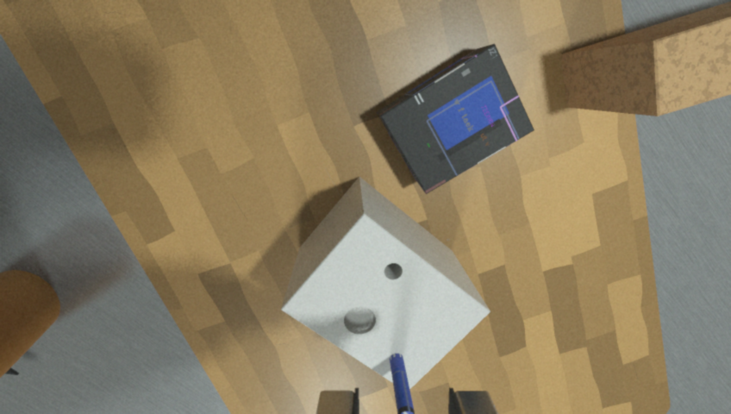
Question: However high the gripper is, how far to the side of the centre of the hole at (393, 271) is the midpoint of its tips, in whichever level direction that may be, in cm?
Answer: 1.0 centimetres

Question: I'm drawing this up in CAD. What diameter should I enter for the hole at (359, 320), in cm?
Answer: 1.7 centimetres

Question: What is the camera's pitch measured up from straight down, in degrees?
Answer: 18 degrees

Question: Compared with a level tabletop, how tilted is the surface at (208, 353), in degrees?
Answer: 0 degrees

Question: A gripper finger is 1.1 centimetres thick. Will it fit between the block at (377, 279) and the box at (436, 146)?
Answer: yes

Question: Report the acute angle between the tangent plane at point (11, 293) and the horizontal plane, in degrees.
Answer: 84 degrees

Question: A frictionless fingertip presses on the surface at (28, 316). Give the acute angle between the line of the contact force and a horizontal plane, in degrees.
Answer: 6 degrees

